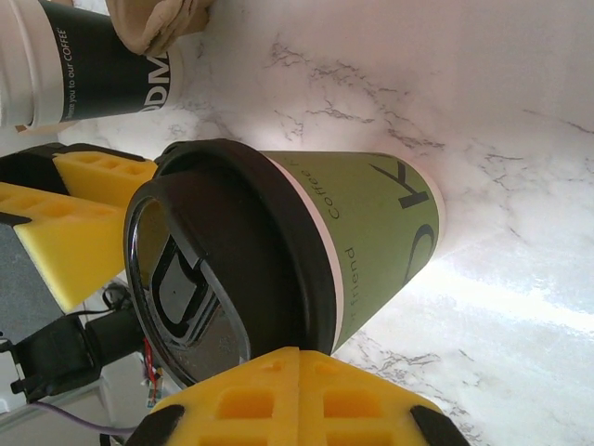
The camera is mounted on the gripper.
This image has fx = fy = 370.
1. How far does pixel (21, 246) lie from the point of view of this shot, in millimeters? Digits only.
116
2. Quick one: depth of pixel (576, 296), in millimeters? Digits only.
142
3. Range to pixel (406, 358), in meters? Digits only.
0.207
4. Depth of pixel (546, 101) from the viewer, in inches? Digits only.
5.3
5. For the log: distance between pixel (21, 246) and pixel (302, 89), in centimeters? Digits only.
16.1
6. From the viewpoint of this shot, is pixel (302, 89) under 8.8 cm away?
no
